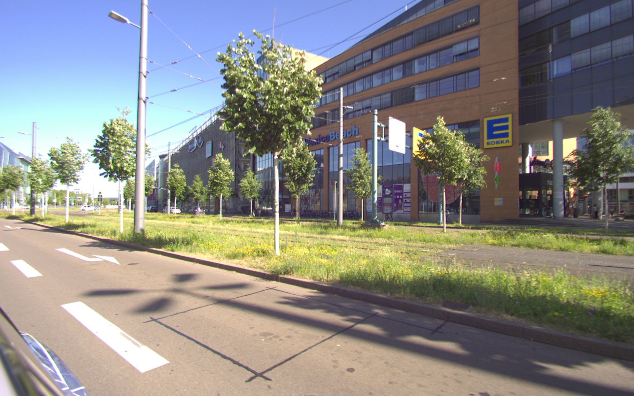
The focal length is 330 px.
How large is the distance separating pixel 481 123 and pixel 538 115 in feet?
17.4

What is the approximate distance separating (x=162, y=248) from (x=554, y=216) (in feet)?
116

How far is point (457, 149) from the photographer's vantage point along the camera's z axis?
1715 cm

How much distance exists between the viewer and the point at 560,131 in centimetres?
3154

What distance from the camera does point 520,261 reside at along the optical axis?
31.7 feet

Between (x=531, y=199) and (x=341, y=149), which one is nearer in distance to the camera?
(x=341, y=149)

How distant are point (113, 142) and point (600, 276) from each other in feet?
60.2

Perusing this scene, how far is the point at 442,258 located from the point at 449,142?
8.70 meters

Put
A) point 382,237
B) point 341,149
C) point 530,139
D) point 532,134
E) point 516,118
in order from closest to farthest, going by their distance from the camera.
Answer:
point 382,237 < point 341,149 < point 516,118 < point 532,134 < point 530,139

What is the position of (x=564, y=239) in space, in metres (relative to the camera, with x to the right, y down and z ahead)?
(10.76, 1.77, 14.03)

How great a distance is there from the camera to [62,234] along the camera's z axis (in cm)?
1743

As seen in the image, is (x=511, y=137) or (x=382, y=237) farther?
(x=511, y=137)

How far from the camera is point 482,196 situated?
33.3 m

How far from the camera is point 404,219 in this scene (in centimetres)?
3950

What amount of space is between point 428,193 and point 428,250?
86.3 feet

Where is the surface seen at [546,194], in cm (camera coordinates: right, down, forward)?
(2475, -19, 3473)

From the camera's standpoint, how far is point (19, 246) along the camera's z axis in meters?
12.4

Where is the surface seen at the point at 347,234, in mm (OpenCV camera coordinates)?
(1987, 2059, 18387)

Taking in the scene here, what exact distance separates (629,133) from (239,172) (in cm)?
6059

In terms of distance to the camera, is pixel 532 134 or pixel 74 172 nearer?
pixel 74 172

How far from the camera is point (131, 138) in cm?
1630

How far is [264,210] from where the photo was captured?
59.2 metres

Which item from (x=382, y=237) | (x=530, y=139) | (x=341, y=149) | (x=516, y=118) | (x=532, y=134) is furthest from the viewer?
(x=530, y=139)
